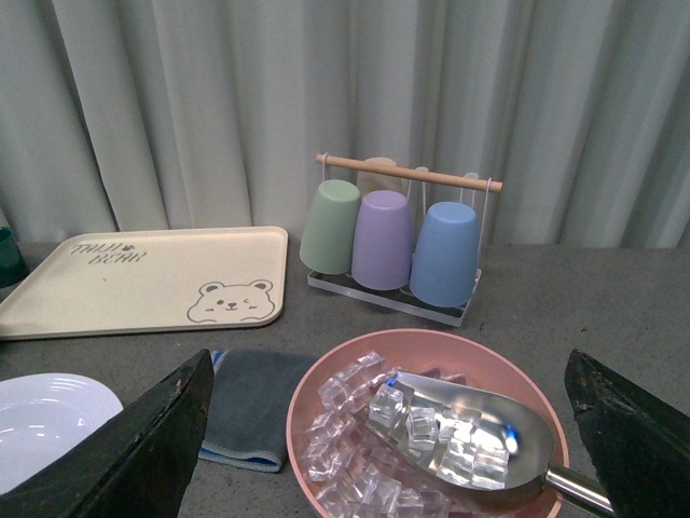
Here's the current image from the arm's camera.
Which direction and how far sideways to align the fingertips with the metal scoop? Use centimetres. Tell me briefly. About 11.4 cm right.
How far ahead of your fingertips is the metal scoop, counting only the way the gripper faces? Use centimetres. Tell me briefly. 9.7 cm ahead.
